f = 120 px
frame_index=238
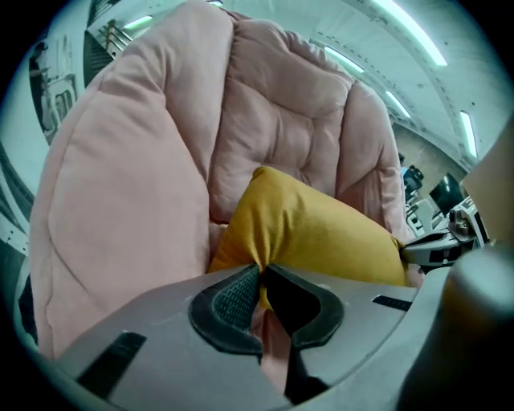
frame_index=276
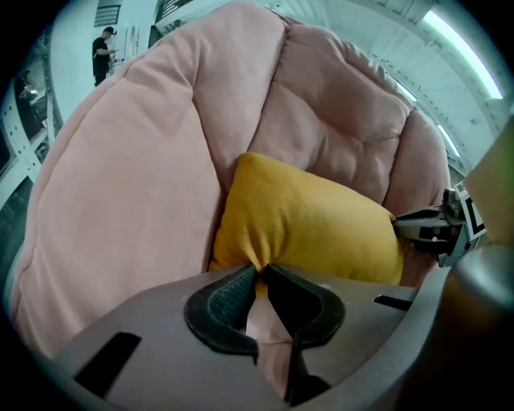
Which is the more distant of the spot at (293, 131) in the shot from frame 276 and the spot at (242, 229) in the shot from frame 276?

The spot at (293, 131) in the shot from frame 276

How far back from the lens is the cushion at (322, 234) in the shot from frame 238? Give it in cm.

10.8 cm

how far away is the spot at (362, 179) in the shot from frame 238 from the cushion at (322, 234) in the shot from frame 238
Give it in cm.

31.5 cm

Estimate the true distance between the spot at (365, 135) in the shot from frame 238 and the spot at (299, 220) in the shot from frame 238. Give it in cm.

36.8 cm

